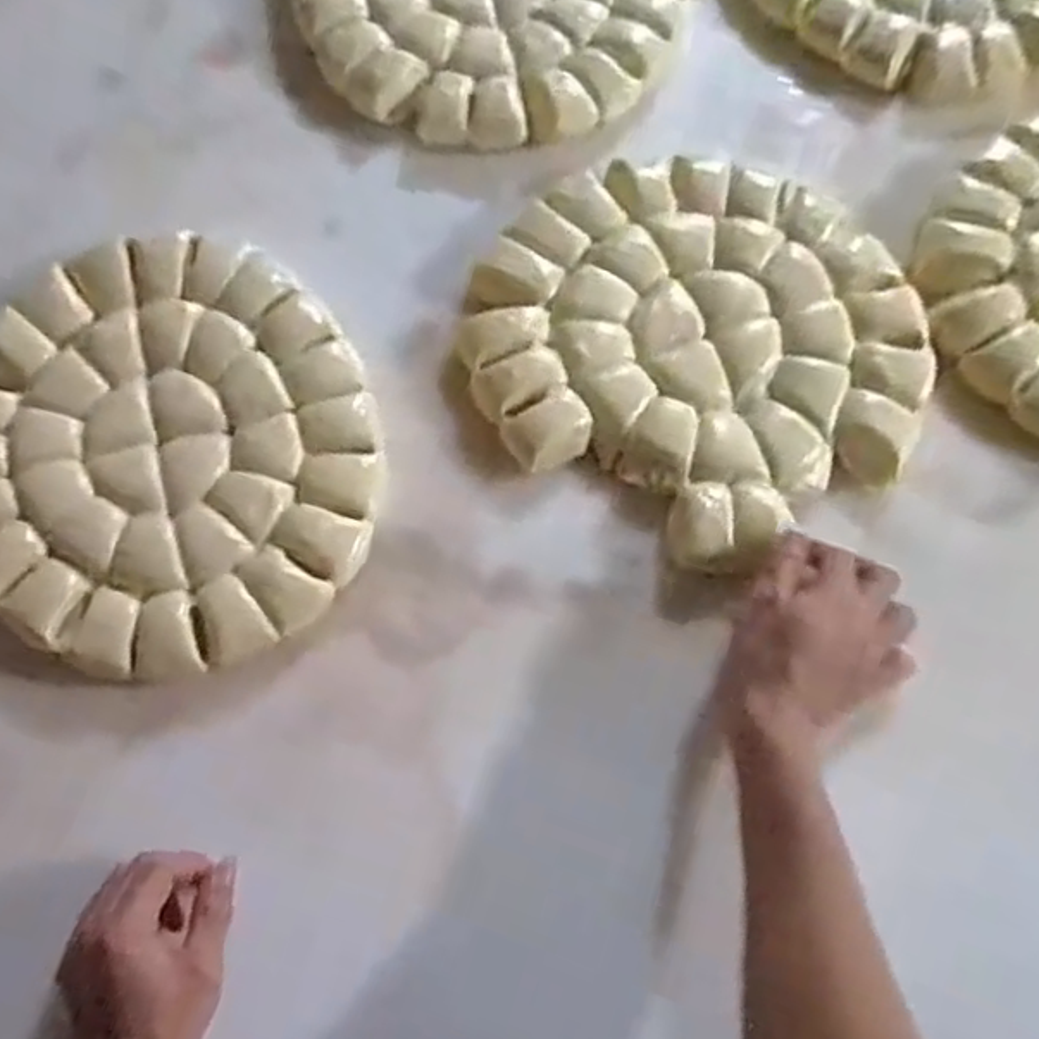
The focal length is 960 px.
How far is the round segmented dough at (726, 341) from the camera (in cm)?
60.4
